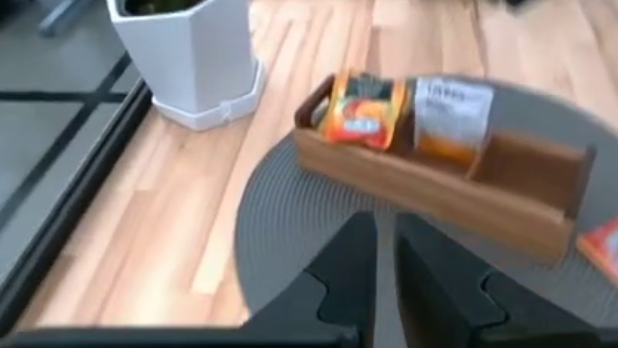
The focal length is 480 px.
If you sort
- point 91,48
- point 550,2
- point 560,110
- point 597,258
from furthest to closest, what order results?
1. point 91,48
2. point 550,2
3. point 560,110
4. point 597,258

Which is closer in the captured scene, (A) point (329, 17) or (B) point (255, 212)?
(B) point (255, 212)

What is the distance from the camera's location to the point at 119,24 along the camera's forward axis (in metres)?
0.444

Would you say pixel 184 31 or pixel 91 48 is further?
pixel 91 48

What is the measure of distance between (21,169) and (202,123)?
1643 mm

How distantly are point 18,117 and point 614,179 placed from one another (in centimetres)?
226.6

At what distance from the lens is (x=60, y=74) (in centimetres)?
228.4

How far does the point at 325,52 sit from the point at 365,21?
0.089 metres

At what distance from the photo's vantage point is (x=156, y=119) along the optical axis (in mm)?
560

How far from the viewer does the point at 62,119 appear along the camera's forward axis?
6.689ft

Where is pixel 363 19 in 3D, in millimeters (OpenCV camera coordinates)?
(76, -212, 648)

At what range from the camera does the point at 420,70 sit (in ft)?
1.822

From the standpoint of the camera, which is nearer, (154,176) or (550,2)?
(154,176)

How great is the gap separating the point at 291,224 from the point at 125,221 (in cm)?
15.8

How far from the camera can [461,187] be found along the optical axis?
0.366 m

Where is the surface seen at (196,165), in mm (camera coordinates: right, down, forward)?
(-114, -10, 498)

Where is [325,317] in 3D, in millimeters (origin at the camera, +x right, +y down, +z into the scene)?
(2, 18, 62)

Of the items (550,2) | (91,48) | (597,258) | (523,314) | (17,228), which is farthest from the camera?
(91,48)

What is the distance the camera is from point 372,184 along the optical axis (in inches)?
16.74

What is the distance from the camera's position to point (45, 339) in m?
0.037

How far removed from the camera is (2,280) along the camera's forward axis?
0.412m

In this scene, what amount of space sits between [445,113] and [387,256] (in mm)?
133

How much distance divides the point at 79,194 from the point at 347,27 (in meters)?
0.387
